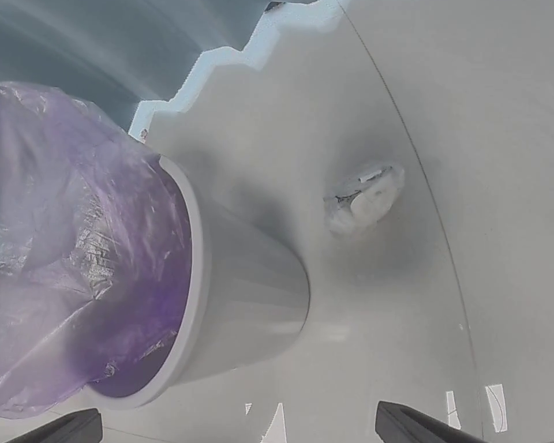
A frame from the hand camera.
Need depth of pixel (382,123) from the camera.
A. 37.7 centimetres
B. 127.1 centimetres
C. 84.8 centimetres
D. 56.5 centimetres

A

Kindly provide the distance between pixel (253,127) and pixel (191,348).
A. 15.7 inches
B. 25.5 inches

A

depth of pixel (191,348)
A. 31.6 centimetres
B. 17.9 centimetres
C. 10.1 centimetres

B

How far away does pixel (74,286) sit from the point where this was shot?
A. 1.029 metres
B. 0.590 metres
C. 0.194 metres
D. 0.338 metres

C

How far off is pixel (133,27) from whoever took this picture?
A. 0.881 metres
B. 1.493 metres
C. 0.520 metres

C

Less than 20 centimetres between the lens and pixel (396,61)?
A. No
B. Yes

A

